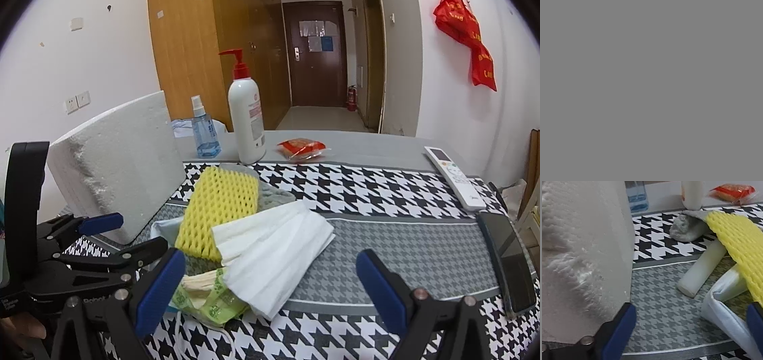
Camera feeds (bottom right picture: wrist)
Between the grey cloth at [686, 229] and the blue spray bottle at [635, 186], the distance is 13.4 cm.
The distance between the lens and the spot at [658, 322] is 16.6 cm.
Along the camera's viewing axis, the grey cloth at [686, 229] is 23.5 cm out.
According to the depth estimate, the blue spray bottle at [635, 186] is 28.9 cm from the camera.
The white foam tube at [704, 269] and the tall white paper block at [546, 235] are 15.8 cm apart.
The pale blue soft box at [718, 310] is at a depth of 11.2 cm.
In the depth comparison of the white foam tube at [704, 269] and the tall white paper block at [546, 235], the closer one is the tall white paper block.
